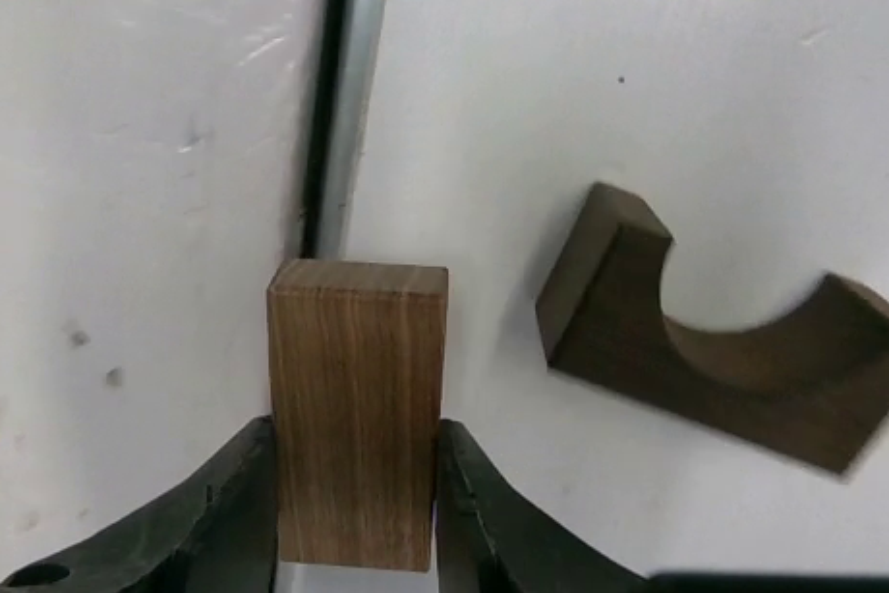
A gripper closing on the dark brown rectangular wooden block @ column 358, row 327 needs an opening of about 2.9 cm.
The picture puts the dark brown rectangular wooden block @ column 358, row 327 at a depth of 12.8 cm.
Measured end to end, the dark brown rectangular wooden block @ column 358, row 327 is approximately 5.9 cm.
